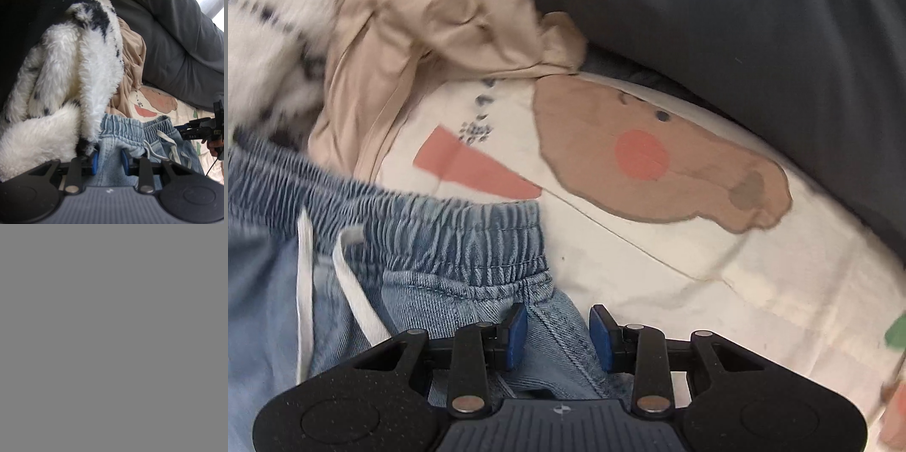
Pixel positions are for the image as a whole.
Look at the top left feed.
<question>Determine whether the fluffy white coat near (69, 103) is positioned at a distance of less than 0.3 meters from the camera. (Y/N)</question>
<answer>Y</answer>
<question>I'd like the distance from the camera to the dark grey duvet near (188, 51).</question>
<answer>About 36.7 centimeters from the camera.</answer>
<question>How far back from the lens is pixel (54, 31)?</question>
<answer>8.2 centimeters.</answer>
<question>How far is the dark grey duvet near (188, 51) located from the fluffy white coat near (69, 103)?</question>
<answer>It comes to 45.9 centimeters.</answer>
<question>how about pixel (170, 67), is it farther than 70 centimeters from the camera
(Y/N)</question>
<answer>N</answer>
